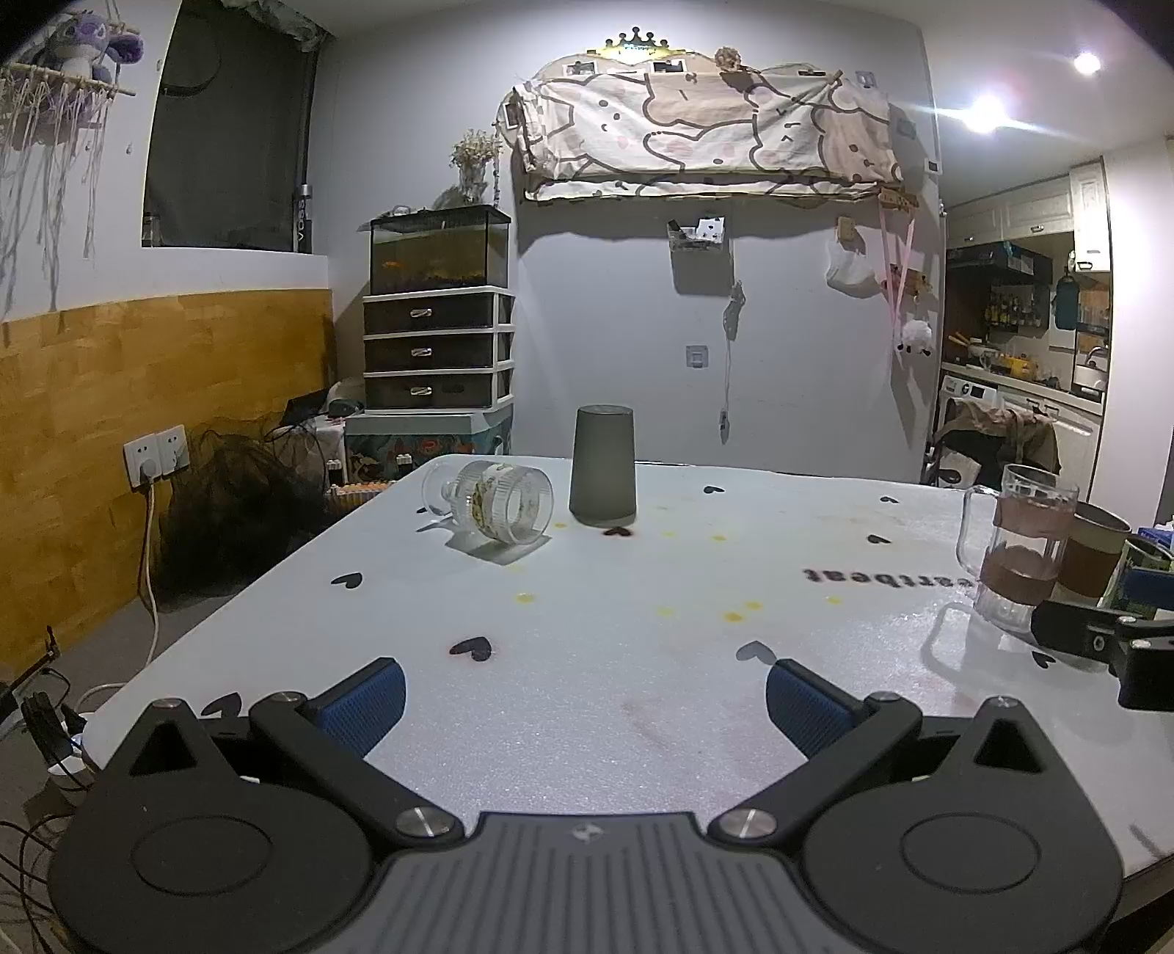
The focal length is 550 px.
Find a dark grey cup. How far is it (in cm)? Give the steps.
Pixel: (602, 464)
Endpoints: (571, 467), (635, 467)
Span in pixels = 635 - 571 = 64 px
True span ≈ 6.9 cm
Depth = focal length * true span / span in pixels = 550 * 6.9 / 64 = 59.3 cm
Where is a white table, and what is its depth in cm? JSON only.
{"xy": [587, 643], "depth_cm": 37.4}
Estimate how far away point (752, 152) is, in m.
1.043
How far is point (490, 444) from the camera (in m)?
1.251
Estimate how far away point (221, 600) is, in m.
0.773
